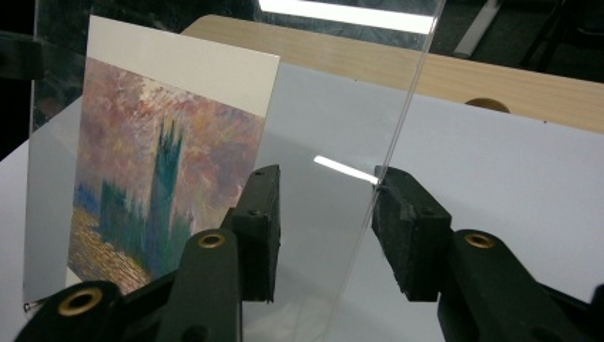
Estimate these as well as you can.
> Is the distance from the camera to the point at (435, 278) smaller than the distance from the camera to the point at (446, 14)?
Yep
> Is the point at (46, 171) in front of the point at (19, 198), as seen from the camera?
Yep
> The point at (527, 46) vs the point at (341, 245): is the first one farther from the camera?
Yep
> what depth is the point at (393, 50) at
8.8 cm
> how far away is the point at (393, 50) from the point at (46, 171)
23.0 cm
